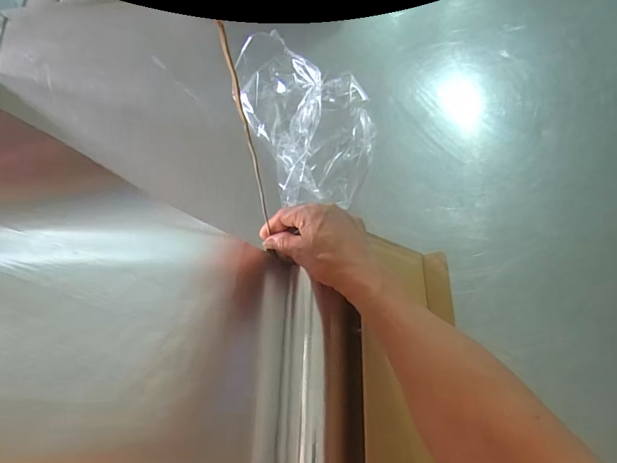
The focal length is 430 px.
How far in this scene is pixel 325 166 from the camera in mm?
665

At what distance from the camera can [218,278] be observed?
438mm

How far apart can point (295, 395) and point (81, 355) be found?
222mm

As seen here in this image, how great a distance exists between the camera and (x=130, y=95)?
81.4cm

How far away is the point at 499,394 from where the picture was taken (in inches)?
11.28

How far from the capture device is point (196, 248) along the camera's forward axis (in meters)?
0.421

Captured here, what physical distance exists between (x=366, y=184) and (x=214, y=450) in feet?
1.331

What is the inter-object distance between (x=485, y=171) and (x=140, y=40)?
706 millimetres

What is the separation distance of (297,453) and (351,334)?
13.5 centimetres

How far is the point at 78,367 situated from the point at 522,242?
0.521 meters

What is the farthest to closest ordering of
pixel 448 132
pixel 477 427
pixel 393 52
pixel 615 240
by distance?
pixel 393 52
pixel 448 132
pixel 615 240
pixel 477 427

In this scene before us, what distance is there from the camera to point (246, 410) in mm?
418

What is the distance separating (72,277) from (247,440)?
0.216 m

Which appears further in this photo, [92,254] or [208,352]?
[208,352]

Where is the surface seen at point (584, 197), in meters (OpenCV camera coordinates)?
(0.386, -0.048, 0.577)

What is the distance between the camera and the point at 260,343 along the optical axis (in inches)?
18.70

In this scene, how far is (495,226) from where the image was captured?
587mm

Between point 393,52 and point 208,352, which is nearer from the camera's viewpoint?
point 208,352

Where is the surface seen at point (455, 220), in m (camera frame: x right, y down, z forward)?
(0.211, -0.016, 0.608)

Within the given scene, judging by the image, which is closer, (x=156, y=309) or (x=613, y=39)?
(x=156, y=309)

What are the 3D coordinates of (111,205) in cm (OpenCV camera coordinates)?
(-15.7, -2.1, 36.1)

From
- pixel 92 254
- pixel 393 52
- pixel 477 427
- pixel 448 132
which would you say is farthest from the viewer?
pixel 393 52

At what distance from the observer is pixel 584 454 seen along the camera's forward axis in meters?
0.246
